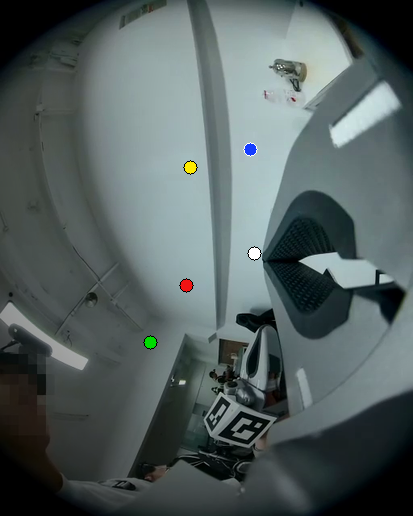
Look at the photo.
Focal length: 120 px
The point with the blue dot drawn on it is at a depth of 0.67m.
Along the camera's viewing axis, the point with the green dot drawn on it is 2.17m out.
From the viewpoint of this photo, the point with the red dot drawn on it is 1.54m away.
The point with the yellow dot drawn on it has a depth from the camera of 0.74m.
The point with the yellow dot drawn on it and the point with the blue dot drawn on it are 0.46m apart.
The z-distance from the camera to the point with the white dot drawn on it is 1.18m.
